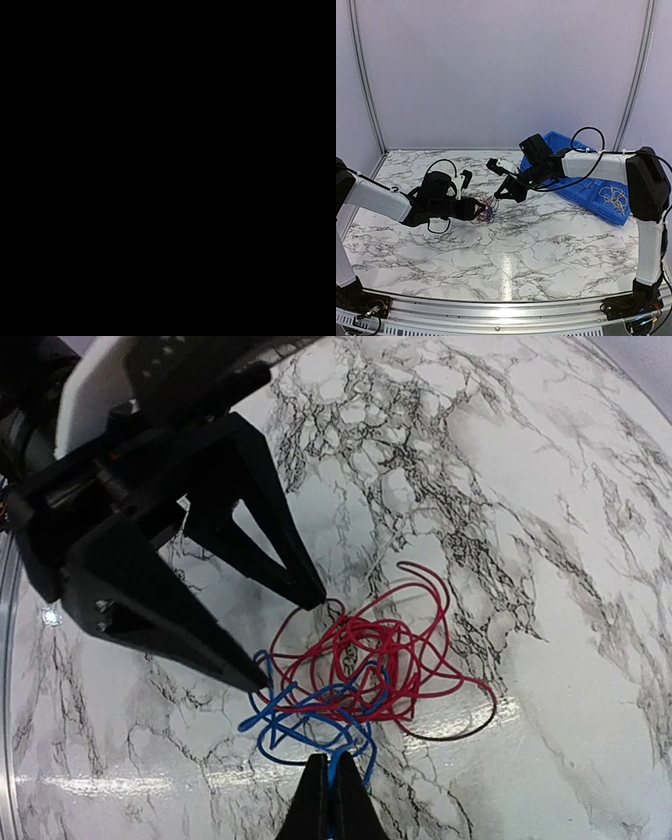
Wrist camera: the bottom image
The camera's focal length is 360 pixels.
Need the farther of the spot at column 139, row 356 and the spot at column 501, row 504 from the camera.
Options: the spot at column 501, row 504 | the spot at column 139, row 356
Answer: the spot at column 501, row 504
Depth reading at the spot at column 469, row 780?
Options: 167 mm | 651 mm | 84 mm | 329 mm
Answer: 167 mm
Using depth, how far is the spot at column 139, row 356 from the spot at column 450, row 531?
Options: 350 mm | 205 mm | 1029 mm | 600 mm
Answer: 205 mm
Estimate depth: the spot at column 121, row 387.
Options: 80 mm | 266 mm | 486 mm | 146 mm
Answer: 80 mm
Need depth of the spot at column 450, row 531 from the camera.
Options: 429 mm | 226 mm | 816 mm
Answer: 226 mm
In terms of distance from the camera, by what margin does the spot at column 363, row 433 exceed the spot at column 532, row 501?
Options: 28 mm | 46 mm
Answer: 46 mm
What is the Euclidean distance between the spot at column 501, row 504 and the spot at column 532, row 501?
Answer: 25 mm
